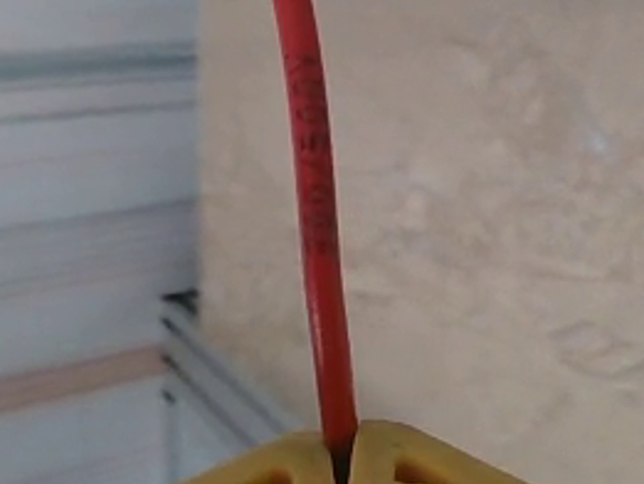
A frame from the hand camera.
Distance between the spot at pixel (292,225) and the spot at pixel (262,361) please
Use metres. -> 0.102 m
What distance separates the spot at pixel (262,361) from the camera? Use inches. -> 23.8 in
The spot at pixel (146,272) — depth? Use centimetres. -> 72.1 cm
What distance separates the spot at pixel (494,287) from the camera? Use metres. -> 0.404 m
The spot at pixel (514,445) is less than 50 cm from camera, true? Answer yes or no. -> yes
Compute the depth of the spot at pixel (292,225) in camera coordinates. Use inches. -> 21.4 in
